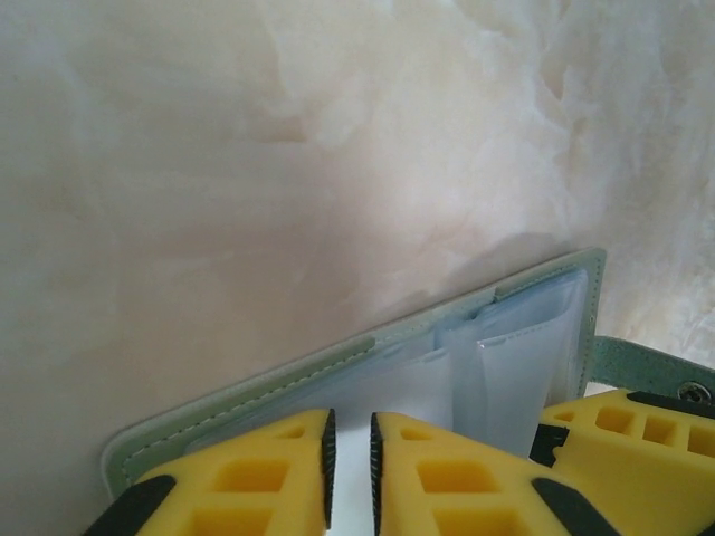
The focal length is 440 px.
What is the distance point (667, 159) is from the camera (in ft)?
0.597

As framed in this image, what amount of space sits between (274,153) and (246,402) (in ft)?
0.159

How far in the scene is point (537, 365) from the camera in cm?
14.0

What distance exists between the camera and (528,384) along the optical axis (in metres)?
0.139

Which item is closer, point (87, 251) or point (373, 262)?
point (87, 251)

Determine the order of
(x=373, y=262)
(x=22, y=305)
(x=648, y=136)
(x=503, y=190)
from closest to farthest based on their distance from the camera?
(x=22, y=305)
(x=373, y=262)
(x=503, y=190)
(x=648, y=136)

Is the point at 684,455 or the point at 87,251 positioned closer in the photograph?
the point at 87,251

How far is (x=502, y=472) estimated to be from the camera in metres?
0.065

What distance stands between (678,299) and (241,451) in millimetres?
264

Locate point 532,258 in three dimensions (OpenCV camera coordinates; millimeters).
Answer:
(58, -4, 139)

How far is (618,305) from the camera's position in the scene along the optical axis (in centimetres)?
19.2

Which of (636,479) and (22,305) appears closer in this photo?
(22,305)

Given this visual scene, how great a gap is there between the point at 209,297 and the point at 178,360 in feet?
0.041

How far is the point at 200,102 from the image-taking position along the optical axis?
0.069m

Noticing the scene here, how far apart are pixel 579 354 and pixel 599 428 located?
0.104ft

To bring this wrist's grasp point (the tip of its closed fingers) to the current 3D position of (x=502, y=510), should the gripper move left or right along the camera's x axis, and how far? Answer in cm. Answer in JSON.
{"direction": "right", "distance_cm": 1.9}

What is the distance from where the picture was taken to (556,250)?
0.481 ft

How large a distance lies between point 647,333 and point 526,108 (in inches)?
6.66

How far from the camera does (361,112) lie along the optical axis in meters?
0.087

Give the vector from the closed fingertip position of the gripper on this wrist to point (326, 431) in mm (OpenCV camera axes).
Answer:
(-5, -4, -12)

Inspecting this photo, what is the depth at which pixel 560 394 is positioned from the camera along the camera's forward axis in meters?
0.161

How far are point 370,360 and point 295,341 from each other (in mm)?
21

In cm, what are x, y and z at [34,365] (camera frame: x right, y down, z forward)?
(-4.7, 1.4, 6.5)

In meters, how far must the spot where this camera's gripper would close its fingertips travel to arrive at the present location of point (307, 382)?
0.014

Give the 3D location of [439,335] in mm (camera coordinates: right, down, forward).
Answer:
(23, 17, 115)

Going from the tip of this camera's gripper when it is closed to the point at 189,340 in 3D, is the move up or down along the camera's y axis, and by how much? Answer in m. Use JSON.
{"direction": "up", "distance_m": 0.022}

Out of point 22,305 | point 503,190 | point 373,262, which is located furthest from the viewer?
point 503,190
